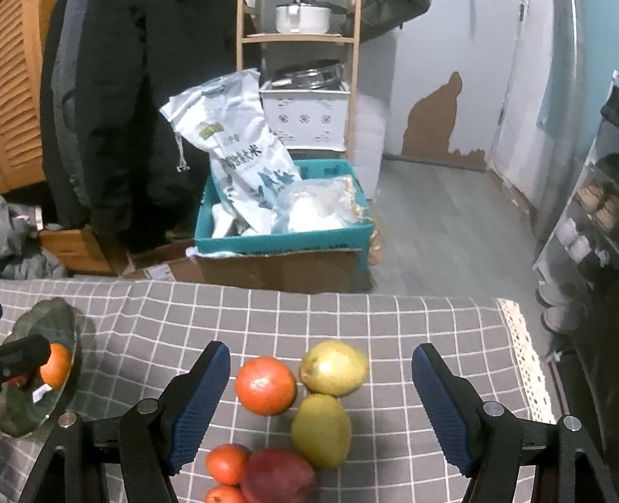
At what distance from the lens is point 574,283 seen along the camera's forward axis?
0.828 meters

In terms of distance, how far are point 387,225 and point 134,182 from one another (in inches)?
36.31

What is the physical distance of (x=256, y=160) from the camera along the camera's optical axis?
0.635 meters

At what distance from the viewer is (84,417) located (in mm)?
252

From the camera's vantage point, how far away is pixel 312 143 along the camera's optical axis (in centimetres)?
76.0

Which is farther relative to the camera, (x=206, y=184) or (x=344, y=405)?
(x=206, y=184)

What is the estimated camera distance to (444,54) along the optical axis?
1190 mm

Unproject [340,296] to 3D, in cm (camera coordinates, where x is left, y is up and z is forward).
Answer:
(-4.2, -6.2, 40.8)

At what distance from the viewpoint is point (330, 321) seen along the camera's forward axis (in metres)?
0.389

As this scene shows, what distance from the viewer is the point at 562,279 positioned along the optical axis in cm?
88.7

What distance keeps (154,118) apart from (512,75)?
175.7cm

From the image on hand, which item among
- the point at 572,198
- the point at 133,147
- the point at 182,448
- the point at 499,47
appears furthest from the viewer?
the point at 499,47

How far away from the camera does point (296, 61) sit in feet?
2.878

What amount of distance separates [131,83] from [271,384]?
0.620m

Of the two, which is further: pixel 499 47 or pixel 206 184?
pixel 499 47

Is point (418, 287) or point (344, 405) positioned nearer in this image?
point (344, 405)

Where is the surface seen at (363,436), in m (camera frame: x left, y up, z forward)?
(-0.060, -0.210, 0.290)

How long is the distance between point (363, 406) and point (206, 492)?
212mm

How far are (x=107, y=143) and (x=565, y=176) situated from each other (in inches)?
64.06

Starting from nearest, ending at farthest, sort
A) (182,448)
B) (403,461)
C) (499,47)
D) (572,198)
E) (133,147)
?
(182,448) < (403,461) < (133,147) < (572,198) < (499,47)

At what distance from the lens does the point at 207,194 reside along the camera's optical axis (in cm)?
65.7

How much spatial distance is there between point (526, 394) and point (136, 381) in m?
0.507

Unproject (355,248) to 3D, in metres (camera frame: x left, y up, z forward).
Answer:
(-0.093, 0.006, 0.600)
